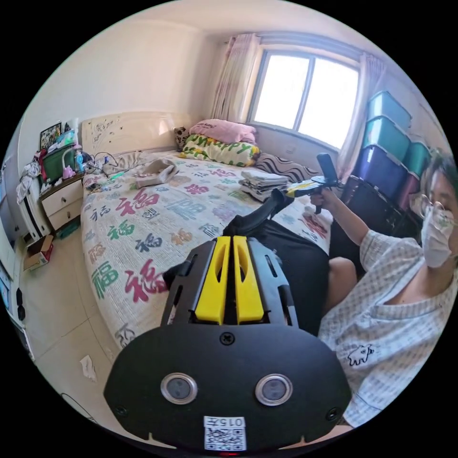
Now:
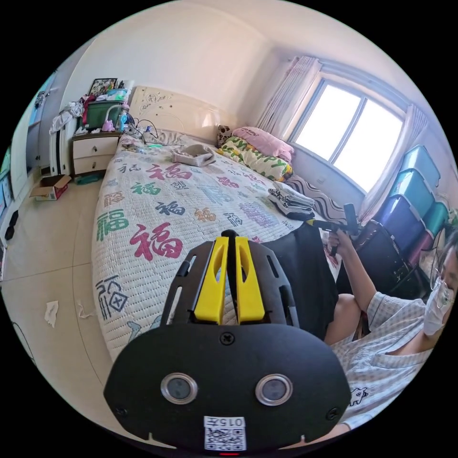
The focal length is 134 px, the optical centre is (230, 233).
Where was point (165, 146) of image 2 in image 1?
[127, 171]
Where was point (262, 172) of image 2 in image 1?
[229, 161]
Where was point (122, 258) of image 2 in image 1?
[125, 307]
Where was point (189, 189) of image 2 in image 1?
[160, 214]
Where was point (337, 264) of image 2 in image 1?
[325, 232]
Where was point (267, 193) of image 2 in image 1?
[239, 185]
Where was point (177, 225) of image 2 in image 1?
[159, 259]
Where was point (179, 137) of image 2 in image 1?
[138, 156]
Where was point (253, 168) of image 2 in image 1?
[219, 160]
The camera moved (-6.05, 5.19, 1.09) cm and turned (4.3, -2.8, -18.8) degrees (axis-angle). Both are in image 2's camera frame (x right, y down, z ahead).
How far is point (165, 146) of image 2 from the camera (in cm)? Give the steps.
Match in image 1: (127, 171)
Lens distortion: too large to triangulate
Estimated depth ≈ 94.7 cm
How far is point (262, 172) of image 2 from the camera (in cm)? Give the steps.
Match in image 1: (229, 161)
Lens distortion: too large to triangulate
Estimated depth ≈ 139.2 cm
